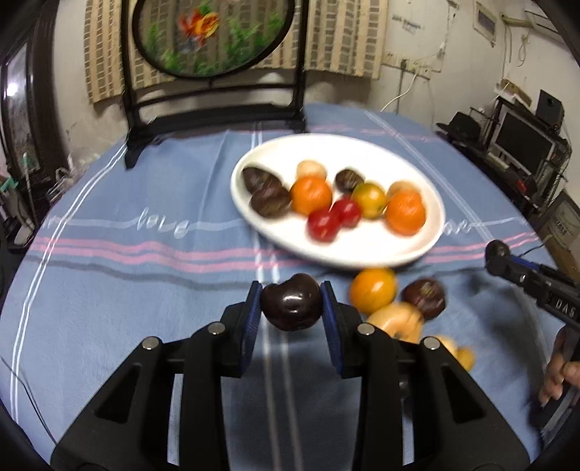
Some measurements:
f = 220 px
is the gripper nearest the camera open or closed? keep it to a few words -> partly open
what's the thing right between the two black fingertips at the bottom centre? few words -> dark round fruit
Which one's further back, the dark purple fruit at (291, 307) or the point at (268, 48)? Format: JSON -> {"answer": "point at (268, 48)"}
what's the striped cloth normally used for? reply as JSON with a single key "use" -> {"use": "covering a table"}
